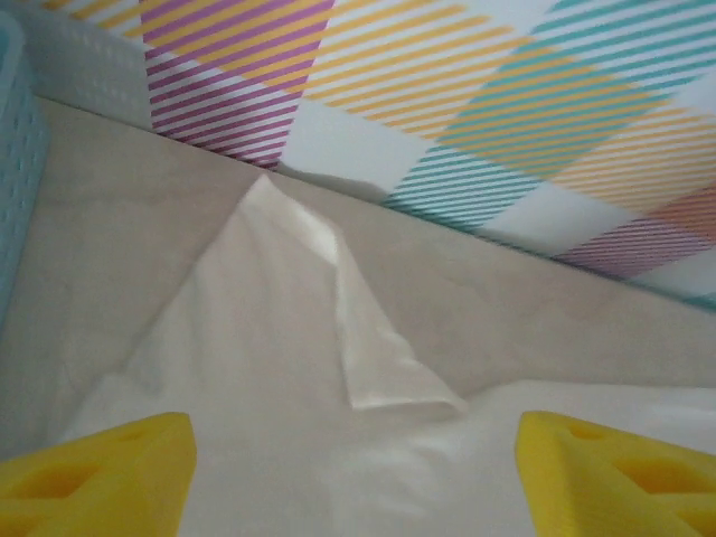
more distant of pixel (237, 477) / pixel (170, 182):
Pixel (170, 182).
sensor-to-pixel (283, 511) distance:
26 cm.
camera range to pixel (165, 520):
8 cm.
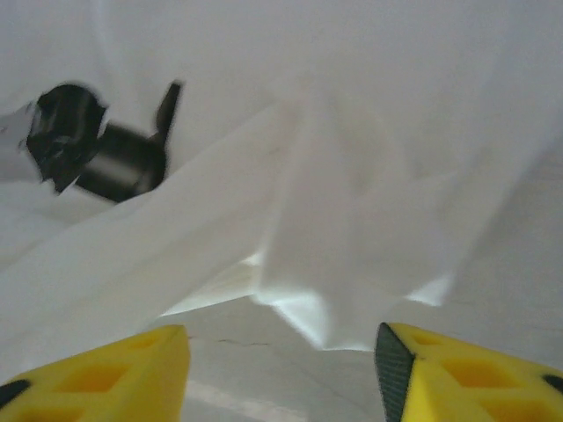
more distant of pixel (171, 24) / pixel (325, 256):
Pixel (171, 24).
sensor-to-pixel (47, 394) distance:
6 cm.
camera range to pixel (55, 69):
20 cm.
